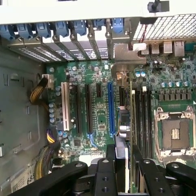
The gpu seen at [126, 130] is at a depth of 141 mm.
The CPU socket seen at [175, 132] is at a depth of 283 mm.
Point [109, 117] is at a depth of 289 mm.
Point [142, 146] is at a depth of 286 mm.
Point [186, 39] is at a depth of 249 mm.
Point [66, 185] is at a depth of 90 mm.
